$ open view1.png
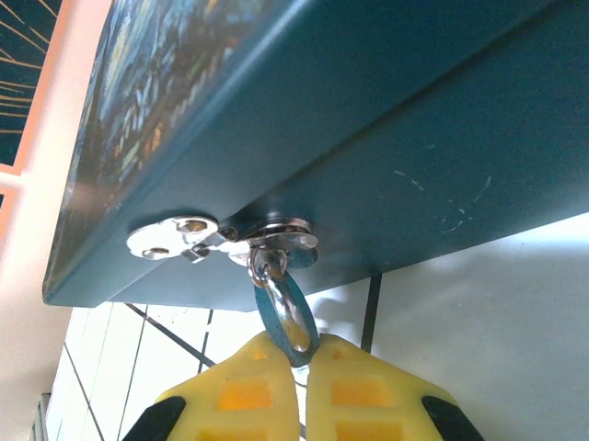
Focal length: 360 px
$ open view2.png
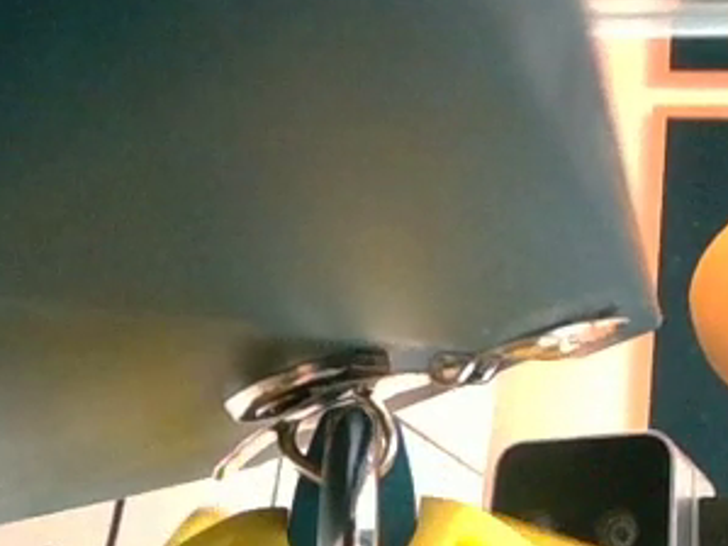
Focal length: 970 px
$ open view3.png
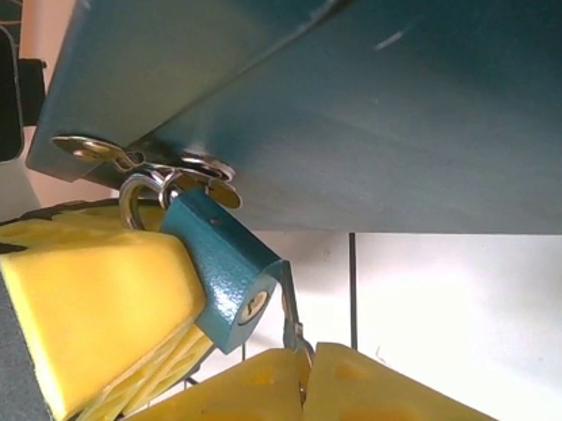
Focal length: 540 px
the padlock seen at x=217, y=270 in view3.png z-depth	10.9 cm
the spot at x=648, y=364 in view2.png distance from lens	75.3 cm
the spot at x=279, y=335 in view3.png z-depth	24.3 cm
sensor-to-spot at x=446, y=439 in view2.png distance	57.8 cm
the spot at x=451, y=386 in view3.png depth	15.0 cm
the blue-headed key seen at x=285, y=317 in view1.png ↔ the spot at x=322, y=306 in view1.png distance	5.1 cm
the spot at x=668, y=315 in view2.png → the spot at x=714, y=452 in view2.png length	10.7 cm
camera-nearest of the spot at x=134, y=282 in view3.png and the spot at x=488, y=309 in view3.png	The spot at x=134, y=282 in view3.png
